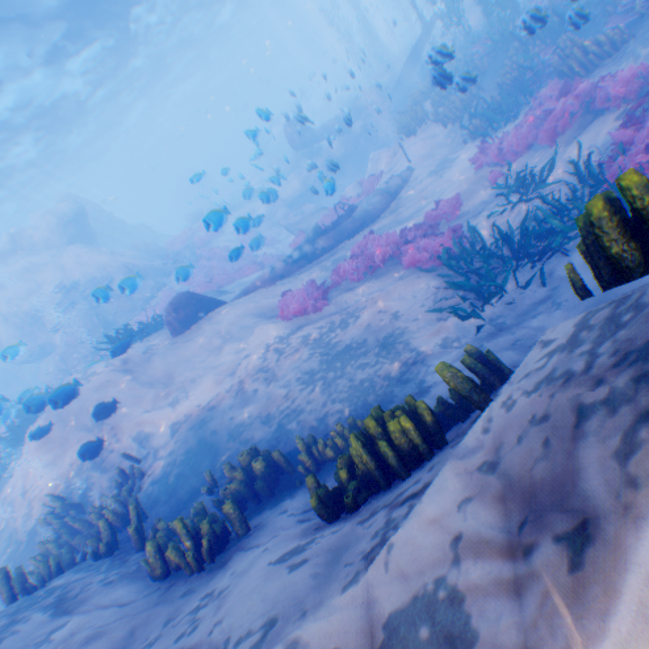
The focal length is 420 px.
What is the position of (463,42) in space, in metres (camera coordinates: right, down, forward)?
(7.35, -14.68, 22.25)

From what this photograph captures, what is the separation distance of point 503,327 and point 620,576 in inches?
248

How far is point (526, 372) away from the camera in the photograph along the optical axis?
256 cm

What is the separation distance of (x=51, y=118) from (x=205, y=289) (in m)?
21.5

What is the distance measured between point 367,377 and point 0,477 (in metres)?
15.0

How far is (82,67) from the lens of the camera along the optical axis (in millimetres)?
26967

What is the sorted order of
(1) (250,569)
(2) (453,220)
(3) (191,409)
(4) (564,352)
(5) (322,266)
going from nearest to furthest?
(4) (564,352) < (1) (250,569) < (3) (191,409) < (2) (453,220) < (5) (322,266)

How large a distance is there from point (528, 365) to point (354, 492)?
91.8 inches

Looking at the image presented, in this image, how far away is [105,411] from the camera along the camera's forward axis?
34.8 feet

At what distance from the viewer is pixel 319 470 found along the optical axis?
665 cm

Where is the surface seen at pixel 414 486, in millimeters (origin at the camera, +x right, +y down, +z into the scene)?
(714, 1277, 3179)

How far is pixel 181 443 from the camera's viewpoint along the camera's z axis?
9.53 metres

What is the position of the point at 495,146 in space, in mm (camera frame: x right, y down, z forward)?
(4883, -5000, 11765)

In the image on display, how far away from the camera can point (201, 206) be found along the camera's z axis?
141 feet

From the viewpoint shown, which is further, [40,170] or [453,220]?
[40,170]

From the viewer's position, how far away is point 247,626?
2532 mm

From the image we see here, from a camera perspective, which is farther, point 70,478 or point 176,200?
point 176,200

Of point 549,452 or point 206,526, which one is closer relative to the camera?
point 549,452

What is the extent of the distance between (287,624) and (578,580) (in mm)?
1724

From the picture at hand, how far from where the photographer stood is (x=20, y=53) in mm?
20427

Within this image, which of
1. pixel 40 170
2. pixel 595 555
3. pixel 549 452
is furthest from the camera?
pixel 40 170

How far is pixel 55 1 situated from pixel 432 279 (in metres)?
20.6

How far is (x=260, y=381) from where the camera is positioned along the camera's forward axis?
959 centimetres
